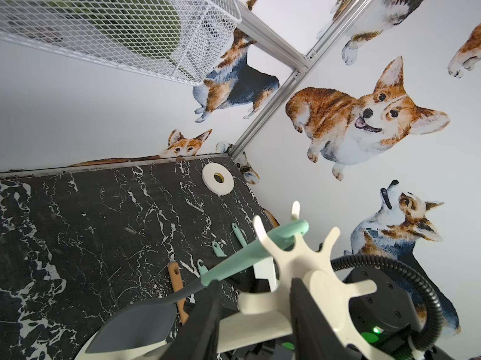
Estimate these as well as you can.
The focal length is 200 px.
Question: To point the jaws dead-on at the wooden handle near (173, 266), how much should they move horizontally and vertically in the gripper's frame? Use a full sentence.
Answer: Aligning the claw with the wooden handle near (173, 266) in the tool frame takes 7.2 inches left and 11.0 inches down.

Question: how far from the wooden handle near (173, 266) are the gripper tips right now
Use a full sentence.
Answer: The wooden handle near (173, 266) is located 16.4 inches from the end effector's fingertips.

